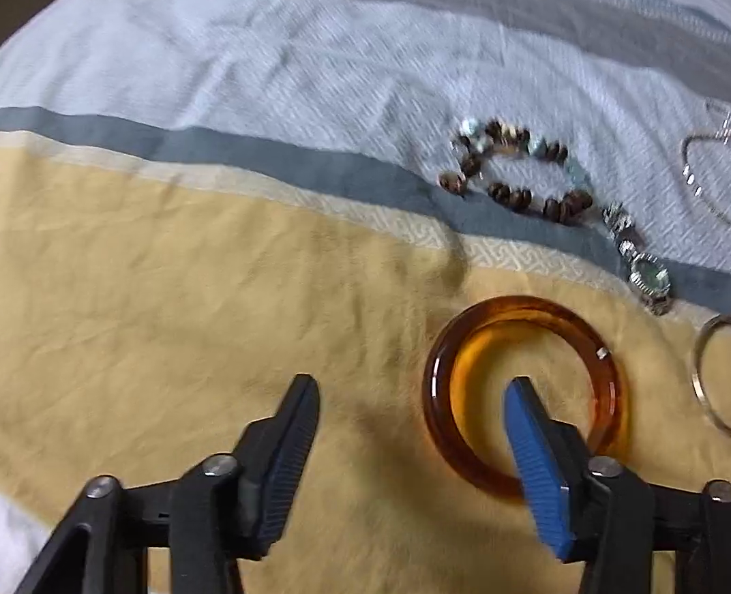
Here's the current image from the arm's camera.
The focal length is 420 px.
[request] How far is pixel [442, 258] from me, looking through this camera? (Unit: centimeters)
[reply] Close to 16 cm.
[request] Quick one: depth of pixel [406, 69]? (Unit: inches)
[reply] The camera is 9 in from pixel [406, 69].
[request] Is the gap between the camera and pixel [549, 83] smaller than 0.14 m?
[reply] no
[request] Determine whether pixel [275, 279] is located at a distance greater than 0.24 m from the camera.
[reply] no
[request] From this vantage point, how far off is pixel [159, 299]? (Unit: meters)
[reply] It's roughly 0.15 m from the lens.
